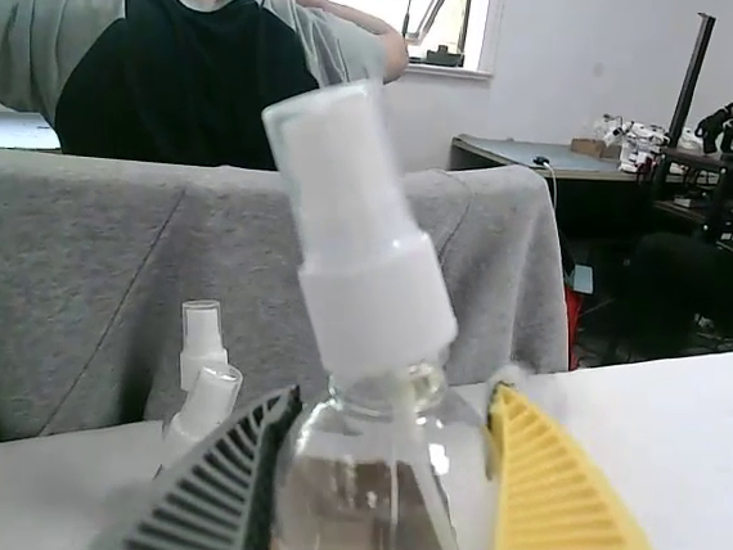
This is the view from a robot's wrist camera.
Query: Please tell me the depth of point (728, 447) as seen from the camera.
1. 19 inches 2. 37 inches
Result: 1
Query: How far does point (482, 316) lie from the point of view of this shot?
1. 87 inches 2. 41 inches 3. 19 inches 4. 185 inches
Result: 3
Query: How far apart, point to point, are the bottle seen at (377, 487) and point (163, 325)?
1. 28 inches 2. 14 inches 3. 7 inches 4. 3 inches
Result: 2
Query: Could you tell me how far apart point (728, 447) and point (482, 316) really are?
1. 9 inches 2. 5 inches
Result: 1
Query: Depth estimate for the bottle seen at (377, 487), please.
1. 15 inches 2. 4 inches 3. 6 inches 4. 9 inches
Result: 2
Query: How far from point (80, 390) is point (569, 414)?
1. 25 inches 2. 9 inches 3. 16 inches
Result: 3
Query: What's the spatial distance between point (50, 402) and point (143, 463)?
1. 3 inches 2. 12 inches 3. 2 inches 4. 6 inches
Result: 1
